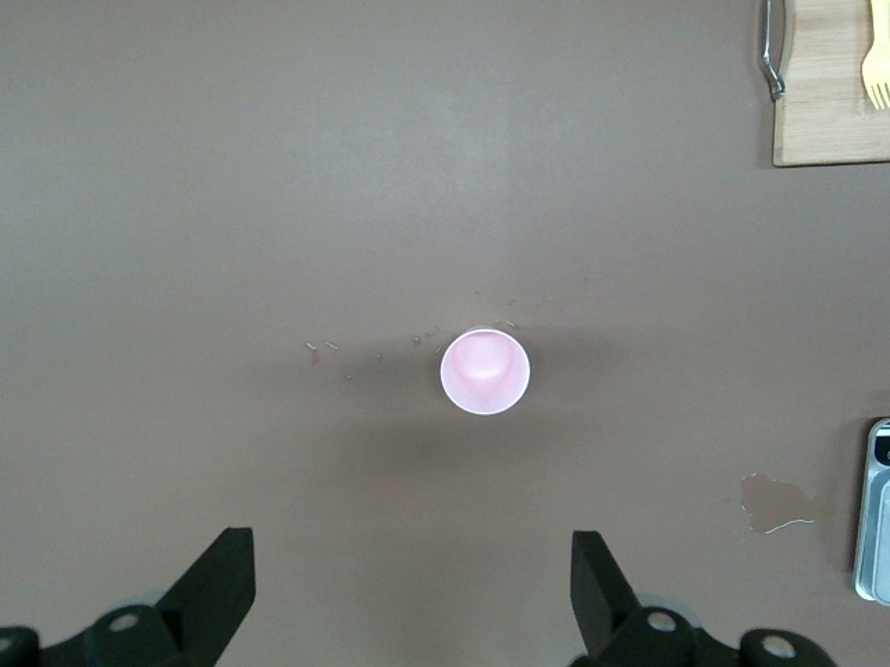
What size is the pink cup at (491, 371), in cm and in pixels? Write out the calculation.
Real size ≈ 8.1 cm
Edges: (441, 371), (529, 371)
Apparent size = 529 - 441 = 88 px
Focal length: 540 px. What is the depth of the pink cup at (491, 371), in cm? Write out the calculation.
Distance from the camera = focal length · real size / apparent size = 540 · 8.1 / 88 = 49.7 cm
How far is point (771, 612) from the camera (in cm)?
59.4
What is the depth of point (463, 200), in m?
0.517
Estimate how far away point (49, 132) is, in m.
0.507
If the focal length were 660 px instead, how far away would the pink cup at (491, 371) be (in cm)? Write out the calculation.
Distance from the camera = focal length · real size / apparent size = 660 · 8.1 / 88 = 60.8 cm
